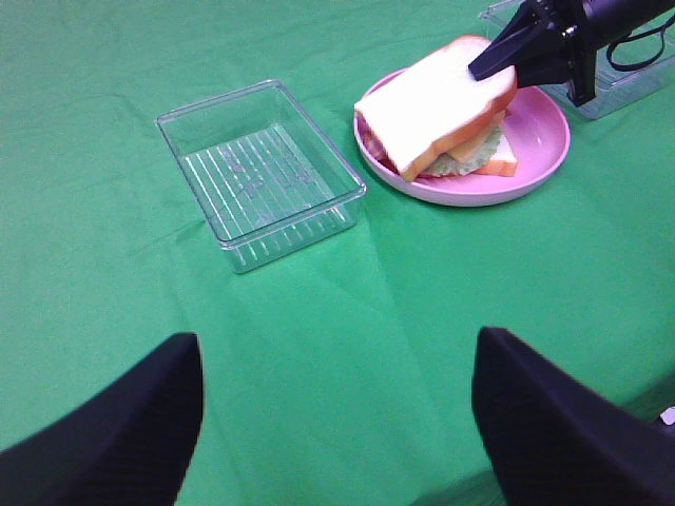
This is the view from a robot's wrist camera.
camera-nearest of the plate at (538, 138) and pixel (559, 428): Pixel (559, 428)
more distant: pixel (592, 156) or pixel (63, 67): Pixel (63, 67)
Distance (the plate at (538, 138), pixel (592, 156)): 0.056 m
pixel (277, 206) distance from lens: 0.496 m
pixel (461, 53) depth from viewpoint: 0.488 m
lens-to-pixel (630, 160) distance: 0.528 m
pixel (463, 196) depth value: 0.468 m
